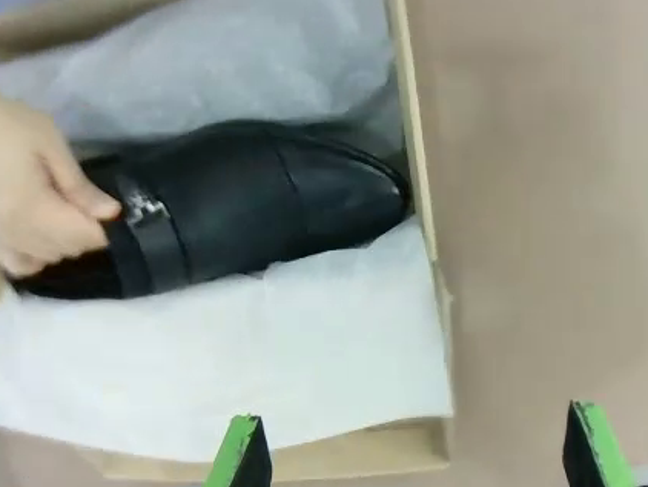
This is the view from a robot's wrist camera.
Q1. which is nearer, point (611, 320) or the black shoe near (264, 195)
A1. black shoe near (264, 195)

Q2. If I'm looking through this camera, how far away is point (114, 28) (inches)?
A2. 15.8

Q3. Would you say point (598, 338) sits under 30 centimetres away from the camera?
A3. No.

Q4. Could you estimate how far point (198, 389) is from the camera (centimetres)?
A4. 40.5

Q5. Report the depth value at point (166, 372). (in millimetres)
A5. 397

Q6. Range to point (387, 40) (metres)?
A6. 0.343

